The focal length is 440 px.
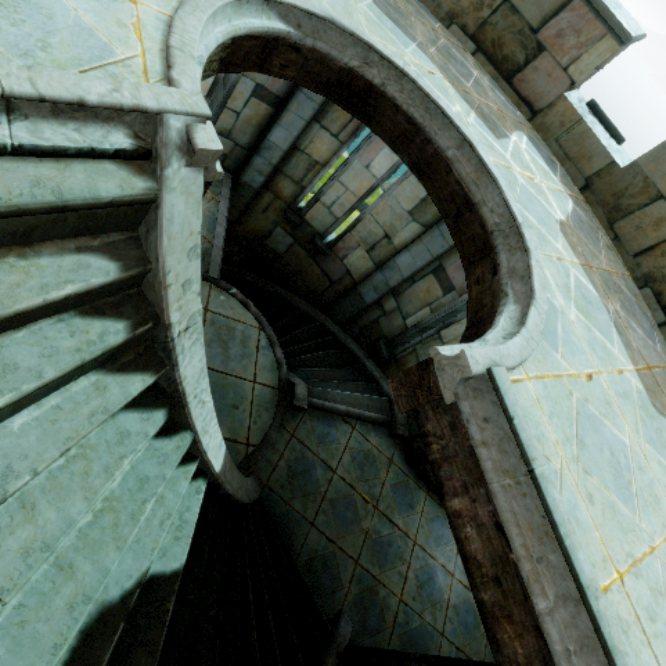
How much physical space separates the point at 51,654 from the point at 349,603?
16.9 feet

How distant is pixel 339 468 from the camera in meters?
7.49

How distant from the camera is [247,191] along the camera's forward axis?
29.6ft

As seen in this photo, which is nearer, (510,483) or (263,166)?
(510,483)

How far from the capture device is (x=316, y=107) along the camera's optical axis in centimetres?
745

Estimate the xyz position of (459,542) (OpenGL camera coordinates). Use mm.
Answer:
(774, -1305, -2931)

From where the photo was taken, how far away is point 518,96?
660 cm

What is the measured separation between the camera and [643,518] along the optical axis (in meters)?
3.35

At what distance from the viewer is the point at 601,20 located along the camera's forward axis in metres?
5.76

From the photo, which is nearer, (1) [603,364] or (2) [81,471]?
(2) [81,471]

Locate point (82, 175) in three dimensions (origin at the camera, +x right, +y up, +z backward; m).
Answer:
(-1.16, 0.73, -1.92)

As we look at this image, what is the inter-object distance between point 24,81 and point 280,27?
2.67 meters

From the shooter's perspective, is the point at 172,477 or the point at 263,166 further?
the point at 263,166

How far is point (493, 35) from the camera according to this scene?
6.32 metres

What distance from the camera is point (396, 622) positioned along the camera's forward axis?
6955mm

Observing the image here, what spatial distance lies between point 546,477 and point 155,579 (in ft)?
8.79

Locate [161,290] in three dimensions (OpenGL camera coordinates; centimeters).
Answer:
(-96, 24, -237)

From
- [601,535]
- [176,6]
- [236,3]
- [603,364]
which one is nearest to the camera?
[176,6]

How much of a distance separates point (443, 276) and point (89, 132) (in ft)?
23.2

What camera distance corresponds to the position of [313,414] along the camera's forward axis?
25.0 feet

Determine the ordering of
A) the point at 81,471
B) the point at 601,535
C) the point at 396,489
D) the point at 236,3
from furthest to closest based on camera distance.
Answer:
the point at 396,489 > the point at 236,3 > the point at 601,535 > the point at 81,471

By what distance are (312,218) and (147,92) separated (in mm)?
7428

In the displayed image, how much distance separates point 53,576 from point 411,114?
4.86m
